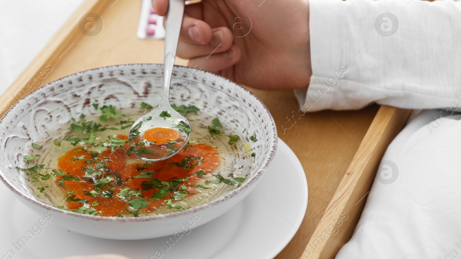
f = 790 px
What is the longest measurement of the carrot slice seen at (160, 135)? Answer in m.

I'd put the carrot slice seen at (160, 135) at 0.026 m.

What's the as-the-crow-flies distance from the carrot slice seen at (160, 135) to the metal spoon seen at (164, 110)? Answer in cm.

About 2.5 cm.

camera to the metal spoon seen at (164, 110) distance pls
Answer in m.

Depth: 0.590 m.

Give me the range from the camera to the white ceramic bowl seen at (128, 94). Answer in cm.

About 62.4 cm from the camera.

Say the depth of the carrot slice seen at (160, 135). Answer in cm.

About 57.2 cm from the camera.

